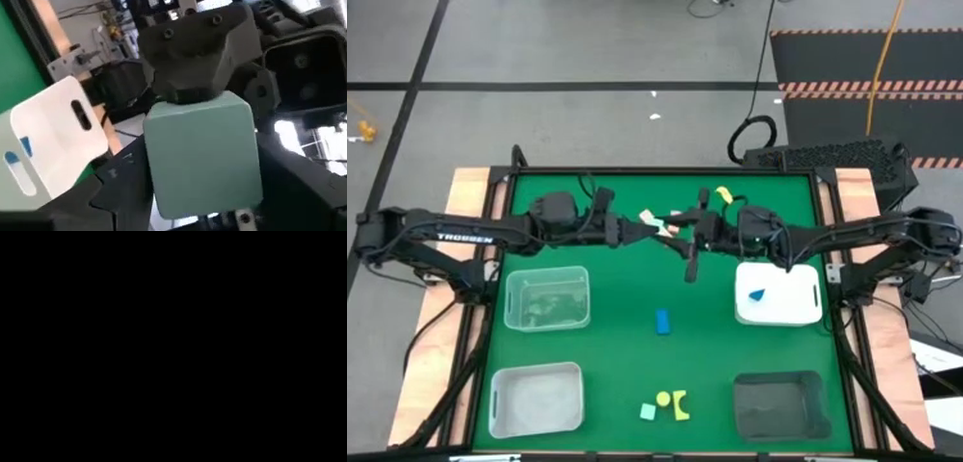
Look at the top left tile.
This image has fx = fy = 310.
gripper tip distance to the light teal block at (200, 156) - 2.0 cm
